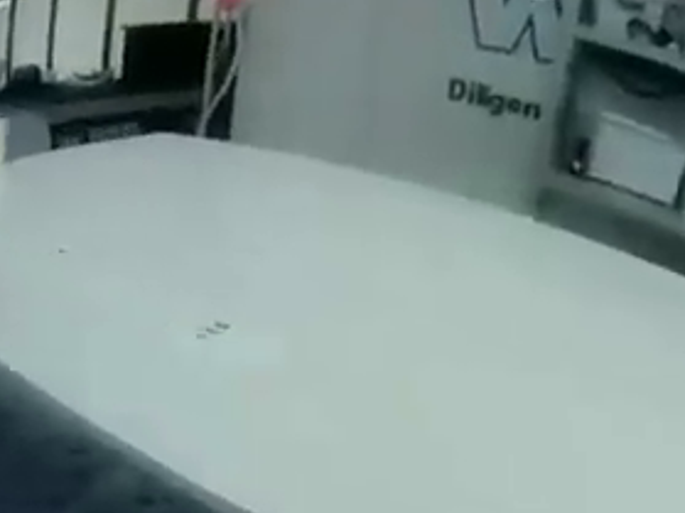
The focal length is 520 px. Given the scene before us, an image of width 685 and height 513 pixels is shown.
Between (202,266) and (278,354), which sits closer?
(278,354)

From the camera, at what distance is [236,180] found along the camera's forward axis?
757 millimetres

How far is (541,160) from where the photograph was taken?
179.0 cm

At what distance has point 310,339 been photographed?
0.346 m

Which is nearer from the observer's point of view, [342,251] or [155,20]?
[342,251]

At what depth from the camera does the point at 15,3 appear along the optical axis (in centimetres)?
446.0

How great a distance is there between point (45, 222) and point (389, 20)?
2353mm

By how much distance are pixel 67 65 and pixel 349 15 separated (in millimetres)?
3235

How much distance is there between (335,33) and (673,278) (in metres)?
2.324

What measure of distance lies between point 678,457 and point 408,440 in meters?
0.187

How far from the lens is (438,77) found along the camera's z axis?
8.057 feet

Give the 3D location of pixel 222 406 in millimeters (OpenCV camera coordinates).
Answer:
(-65, 79, 267)

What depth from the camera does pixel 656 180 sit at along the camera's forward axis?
178.2 cm

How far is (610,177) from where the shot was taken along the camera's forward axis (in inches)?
73.44

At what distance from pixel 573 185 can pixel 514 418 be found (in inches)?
68.10

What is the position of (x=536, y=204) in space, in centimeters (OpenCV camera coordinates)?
(91.3, -26.9, 235.4)

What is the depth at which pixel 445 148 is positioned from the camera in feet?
8.310

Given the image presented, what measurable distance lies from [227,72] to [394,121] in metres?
0.925

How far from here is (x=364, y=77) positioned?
260.6 cm

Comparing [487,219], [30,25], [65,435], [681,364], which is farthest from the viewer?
[30,25]

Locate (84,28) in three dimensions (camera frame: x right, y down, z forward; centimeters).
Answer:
(-235.0, -223.2, 410.0)

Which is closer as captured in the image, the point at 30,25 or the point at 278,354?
the point at 278,354

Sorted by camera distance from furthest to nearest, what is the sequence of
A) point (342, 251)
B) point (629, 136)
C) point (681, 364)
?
point (629, 136) > point (342, 251) > point (681, 364)
